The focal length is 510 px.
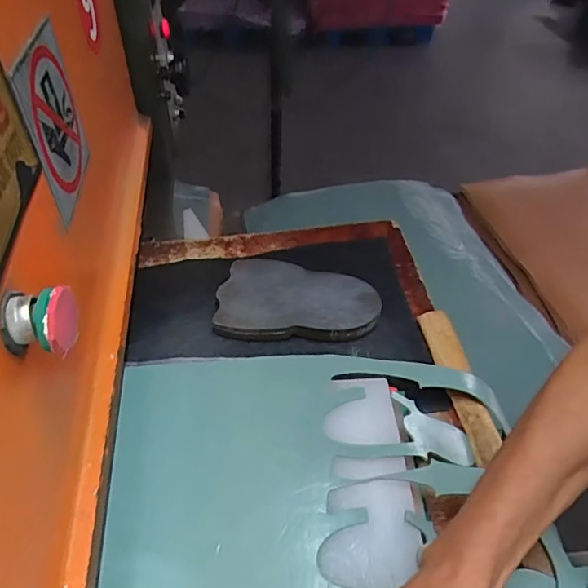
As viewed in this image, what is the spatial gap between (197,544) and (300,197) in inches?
53.82

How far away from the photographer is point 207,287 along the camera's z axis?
0.682 metres

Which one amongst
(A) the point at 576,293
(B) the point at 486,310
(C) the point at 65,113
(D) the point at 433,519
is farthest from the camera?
(A) the point at 576,293

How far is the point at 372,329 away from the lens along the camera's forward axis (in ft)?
2.062

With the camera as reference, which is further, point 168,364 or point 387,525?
point 168,364

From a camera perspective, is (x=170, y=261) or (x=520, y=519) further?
(x=170, y=261)

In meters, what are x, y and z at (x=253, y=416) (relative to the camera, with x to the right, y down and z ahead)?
(-0.041, 0.122, 0.504)

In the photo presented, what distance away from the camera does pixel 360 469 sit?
46.3 centimetres

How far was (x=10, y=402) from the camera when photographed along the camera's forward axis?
29.9 centimetres

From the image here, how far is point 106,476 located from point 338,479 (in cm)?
20.0

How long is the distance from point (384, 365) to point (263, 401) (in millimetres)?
138

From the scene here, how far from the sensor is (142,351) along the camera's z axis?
1.984 feet

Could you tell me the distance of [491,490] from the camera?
35.6 cm

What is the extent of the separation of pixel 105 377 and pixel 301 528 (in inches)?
8.55

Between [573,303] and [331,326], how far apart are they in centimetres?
157.3

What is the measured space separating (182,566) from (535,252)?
1693 millimetres

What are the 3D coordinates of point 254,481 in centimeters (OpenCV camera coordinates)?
(-3.6, 17.1, 46.0)

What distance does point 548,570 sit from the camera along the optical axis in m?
0.419

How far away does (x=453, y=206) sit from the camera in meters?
1.673

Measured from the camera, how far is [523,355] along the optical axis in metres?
1.268

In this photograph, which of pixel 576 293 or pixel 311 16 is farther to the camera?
pixel 311 16

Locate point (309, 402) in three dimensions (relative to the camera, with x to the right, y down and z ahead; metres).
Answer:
(0.016, 0.111, 0.519)

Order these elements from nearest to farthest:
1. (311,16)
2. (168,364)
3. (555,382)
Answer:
(555,382) < (168,364) < (311,16)
